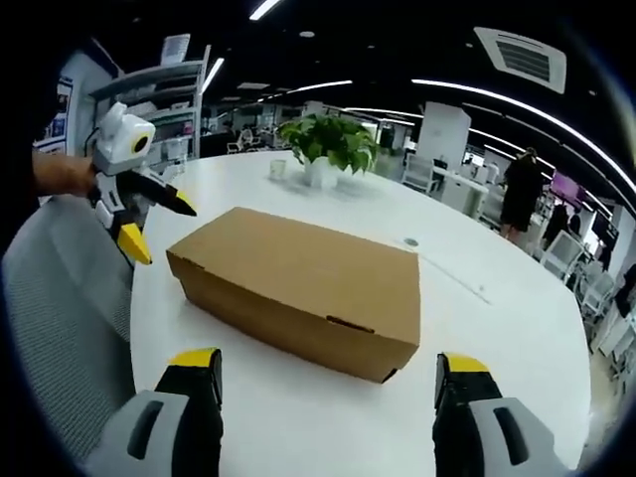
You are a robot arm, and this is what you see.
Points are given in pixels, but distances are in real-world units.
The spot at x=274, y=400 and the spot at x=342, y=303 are 125 mm apart.
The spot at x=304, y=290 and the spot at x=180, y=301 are 210 mm apart.
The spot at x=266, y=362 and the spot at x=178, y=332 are 127 mm apart.
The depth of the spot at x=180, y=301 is 252 mm.
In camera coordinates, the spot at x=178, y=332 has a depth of 210 mm.
